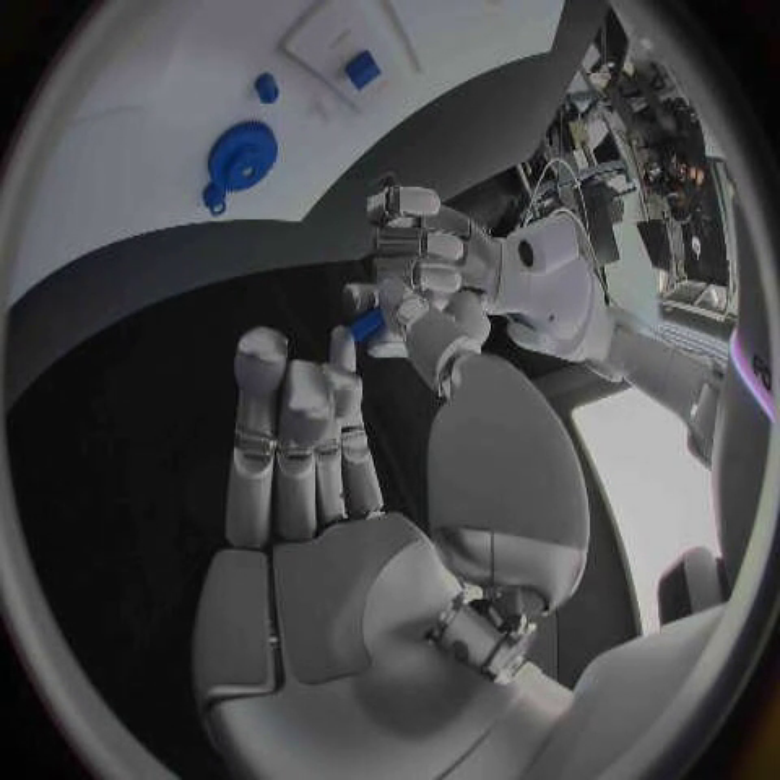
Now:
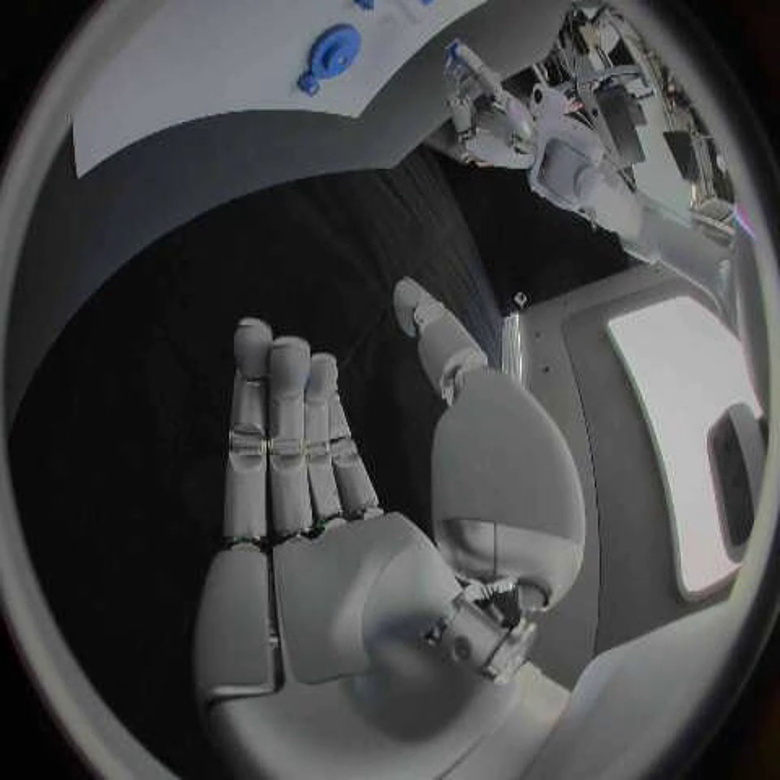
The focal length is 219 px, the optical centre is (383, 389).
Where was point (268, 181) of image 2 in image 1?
[200, 281]
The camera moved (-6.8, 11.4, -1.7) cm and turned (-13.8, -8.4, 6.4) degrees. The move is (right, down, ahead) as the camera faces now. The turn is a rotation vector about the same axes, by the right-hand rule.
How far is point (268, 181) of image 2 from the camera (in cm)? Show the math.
Same point in image 1: (200, 281)
Lens distortion: too large to triangulate
Estimated depth ≈ 26.9 cm
